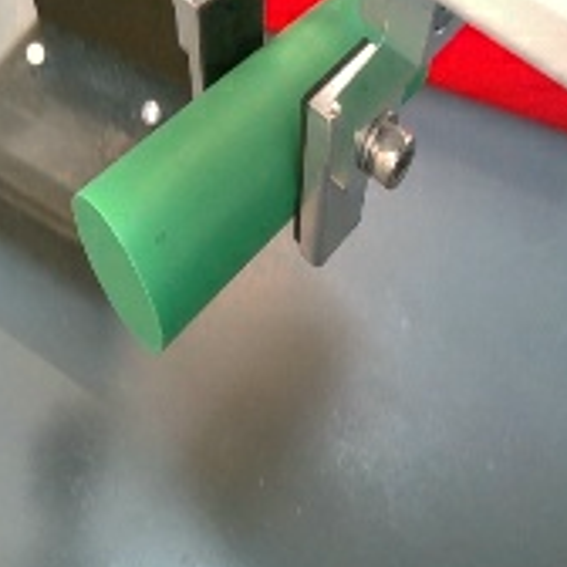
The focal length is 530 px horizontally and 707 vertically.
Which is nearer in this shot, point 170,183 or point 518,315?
point 170,183

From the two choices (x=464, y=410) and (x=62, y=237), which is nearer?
(x=464, y=410)

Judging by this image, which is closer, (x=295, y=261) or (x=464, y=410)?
(x=464, y=410)

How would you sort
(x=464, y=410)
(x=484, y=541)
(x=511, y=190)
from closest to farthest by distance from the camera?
(x=484, y=541), (x=464, y=410), (x=511, y=190)

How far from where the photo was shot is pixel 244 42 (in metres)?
0.136

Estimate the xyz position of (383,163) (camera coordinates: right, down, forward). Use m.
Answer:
(0.021, -0.019, 0.111)

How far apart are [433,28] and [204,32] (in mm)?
56

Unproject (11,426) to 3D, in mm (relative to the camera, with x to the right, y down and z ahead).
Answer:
(-106, 42, 198)

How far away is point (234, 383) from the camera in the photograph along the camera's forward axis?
210mm

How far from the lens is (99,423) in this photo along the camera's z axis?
0.657ft

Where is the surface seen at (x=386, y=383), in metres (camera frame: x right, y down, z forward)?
(0.041, 0.030, 0.212)

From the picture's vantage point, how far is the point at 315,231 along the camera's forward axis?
0.421 feet

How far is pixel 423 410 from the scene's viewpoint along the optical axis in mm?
208

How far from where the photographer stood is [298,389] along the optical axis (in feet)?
0.688

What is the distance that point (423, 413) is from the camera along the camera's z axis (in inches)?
8.15

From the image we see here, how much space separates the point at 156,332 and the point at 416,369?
133mm

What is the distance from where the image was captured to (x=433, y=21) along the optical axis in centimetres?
9.5

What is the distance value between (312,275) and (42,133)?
0.145 metres

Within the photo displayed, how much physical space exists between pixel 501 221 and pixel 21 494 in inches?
8.68

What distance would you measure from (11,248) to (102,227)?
6.17 inches

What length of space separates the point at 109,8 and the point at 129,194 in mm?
188

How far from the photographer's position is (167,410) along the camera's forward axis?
8.03 inches

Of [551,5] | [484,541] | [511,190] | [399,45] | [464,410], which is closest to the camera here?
[551,5]
